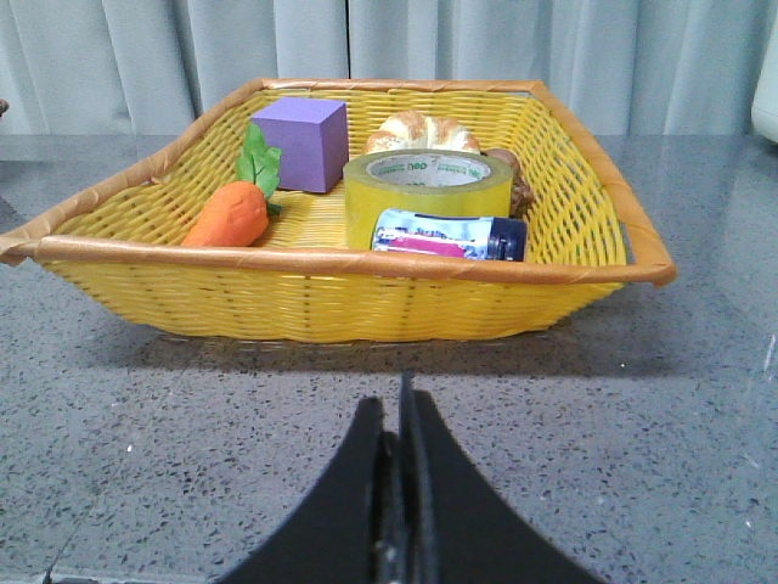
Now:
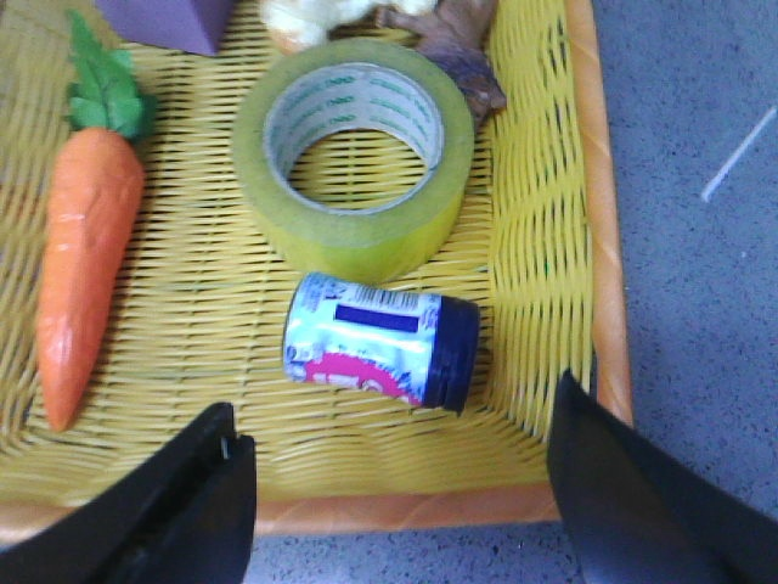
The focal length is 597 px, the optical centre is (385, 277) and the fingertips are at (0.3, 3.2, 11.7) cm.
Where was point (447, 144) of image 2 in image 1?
[493, 172]
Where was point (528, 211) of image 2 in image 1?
[558, 220]
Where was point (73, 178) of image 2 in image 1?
[226, 192]
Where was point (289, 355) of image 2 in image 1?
[378, 234]
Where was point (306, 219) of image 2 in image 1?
[394, 185]
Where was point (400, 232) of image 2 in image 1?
[462, 192]
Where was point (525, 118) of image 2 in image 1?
[549, 192]
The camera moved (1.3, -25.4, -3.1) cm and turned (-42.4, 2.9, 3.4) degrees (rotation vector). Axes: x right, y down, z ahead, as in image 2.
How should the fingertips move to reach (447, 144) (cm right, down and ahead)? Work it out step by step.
Match in image 1: (493, 172)
Lens distortion: small
Corrected for the turn = (493, 172) rotated by (42.4, -2.9, -3.4) degrees = (487, -504)
Disparity in y = -504 − 144 = -648 px
Pixels from centre = -504 − 277 = -781 px
Depth = (focal length × move down − pixels from centre × move ahead) / disparity = (597 × (-25.4) − (-781) × (-3.1)) / (-648) = (-15163.8 − 2421.1) / (-648) = -17584.9 / (-648) = 27.1 cm
Right of the camera = (x − centre x) × depth / focal length = (447 − 385) × 27.1 / 597 = 2.8 cm
Down from the camera = (y − centre y) × depth / focal length = (144 − 277) × 27.1 / 597 = -6.0 cm
Offset = (right, down, depth) − fingertips = (2.8, -6.0, 27.1) − (0.3, 3.2, 11.7) = (2.5, -9.2, 15.4) cm
Between the fingers? no
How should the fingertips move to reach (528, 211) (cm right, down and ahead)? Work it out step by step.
Match in image 1: (558, 220)
Lens distortion: small
Corrected for the turn = (558, 220) rotated by (42.4, -2.9, -3.4) degrees = (577, -393)
Disparity in y = -393 − 211 = -604 px
Pixels from centre = -393 − 277 = -670 px
Depth = (focal length × move down − pixels from centre × move ahead) / disparity = (597 × (-25.4) − (-670) × (-3.1)) / (-604) = (-15163.8 − 2077) / (-604) = -17240.8 / (-604) = 28.5 cm
Right of the camera = (x − centre x) × depth / focal length = (528 − 385) × 28.5 / 597 = 6.8 cm
Down from the camera = (y − centre y) × depth / focal length = (211 − 277) × 28.5 / 597 = -3.2 cm
Offset = (right, down, depth) − fingertips = (6.8, -3.2, 28.5) − (0.3, 3.2, 11.7) = (6.5, -6.4, 16.8) cm
Between the fingers? no
